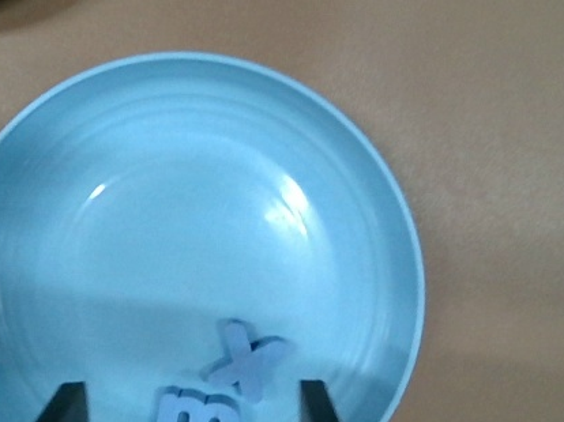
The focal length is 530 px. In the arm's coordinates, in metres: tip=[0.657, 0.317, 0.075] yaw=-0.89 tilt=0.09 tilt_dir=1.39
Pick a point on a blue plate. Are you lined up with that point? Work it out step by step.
Blue plate: pixel (175, 196)
Spot straight below the gripper: (211, 333)
Gap right in the picture ≈ -0.016 m
Gap up in the picture ≈ 0.062 m
Picture right, in the arm's axes = (cos(yaw), sin(yaw)) = (cos(-0.89), sin(-0.89)) = (0.629, -0.777)
Picture up, in the arm's axes = (-sin(yaw), cos(yaw)) = (0.777, 0.629)
Move = gap right × picture right + gap up × picture up = -0.016 × (0.629, -0.777) + 0.062 × (0.777, 0.629) = (0.038, 0.051) m
New position = tip + move = (0.657, 0.317) + (0.038, 0.051) = (0.695, 0.368) m
Distance to move = √(0.038² + 0.051²) = 0.064 m
Lined up (within 0.02 m)? 0.064 ≥ 0.02, so no
